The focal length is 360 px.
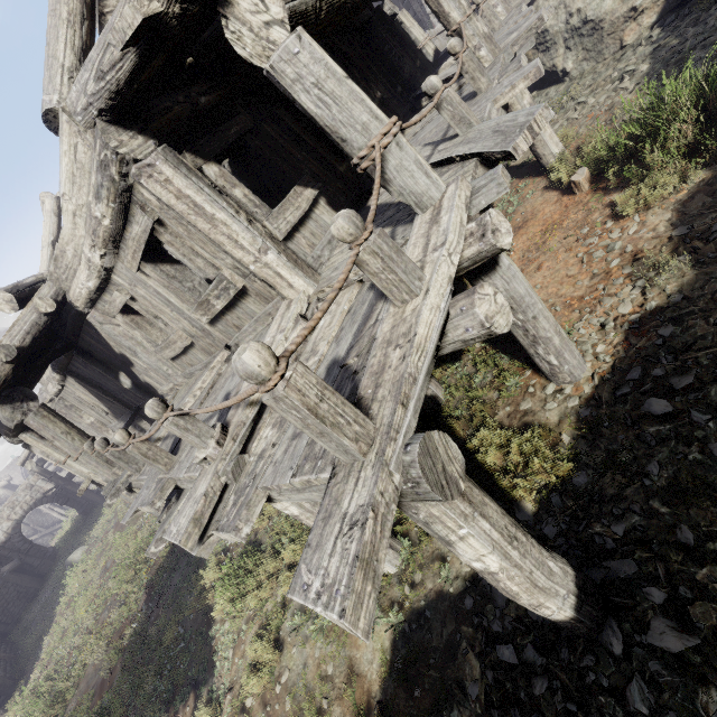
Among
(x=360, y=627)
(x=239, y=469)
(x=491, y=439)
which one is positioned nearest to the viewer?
(x=360, y=627)

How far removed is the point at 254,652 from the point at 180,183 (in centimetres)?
651

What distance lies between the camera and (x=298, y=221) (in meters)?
5.12

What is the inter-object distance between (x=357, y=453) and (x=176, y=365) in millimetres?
7146

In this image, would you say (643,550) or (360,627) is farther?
(643,550)

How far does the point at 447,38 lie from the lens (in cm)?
2066

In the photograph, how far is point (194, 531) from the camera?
2992 millimetres

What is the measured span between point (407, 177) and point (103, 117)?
3185mm

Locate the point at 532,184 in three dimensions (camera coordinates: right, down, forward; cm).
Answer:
(341, -341, 702)

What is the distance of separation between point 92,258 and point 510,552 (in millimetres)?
6523

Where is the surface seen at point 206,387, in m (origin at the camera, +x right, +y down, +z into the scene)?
(-2.38, 0.45, 5.61)

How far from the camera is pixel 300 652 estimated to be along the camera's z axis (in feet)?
15.7

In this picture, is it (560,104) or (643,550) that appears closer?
(643,550)

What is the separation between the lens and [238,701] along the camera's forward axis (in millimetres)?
5062

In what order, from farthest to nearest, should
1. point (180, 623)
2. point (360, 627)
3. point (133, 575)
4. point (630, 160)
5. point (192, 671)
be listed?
1. point (133, 575)
2. point (180, 623)
3. point (192, 671)
4. point (630, 160)
5. point (360, 627)

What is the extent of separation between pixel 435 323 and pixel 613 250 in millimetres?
3938

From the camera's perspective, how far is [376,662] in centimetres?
392

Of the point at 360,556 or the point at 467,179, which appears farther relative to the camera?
the point at 467,179

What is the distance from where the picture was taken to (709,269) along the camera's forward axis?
362 centimetres

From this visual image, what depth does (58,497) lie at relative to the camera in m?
27.0

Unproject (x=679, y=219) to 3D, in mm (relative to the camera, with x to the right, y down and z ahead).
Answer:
(3760, -1634, 4199)

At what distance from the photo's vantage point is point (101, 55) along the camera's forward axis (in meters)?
3.15

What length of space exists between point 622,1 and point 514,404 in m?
8.41
